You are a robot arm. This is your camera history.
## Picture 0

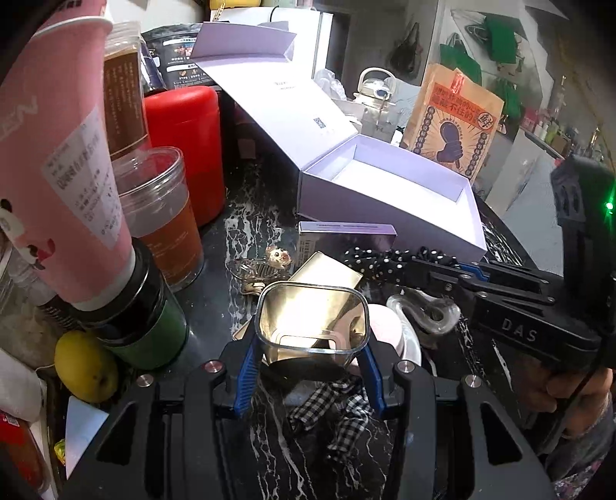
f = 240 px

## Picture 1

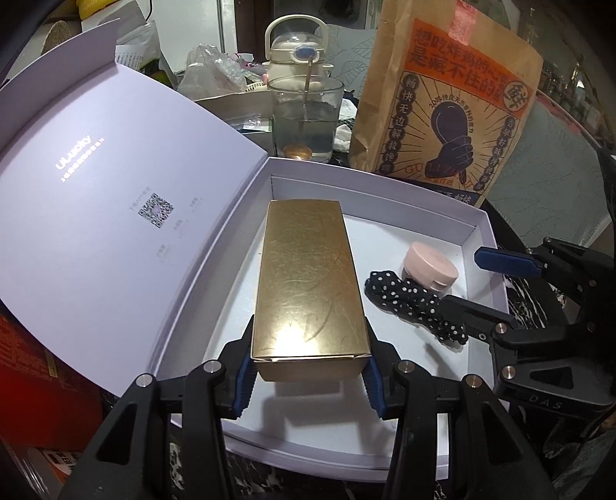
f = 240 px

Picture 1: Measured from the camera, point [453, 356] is 161 mm away.
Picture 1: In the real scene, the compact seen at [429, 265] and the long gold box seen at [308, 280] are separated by 114 mm, point to point.
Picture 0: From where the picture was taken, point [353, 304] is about 108 mm away.
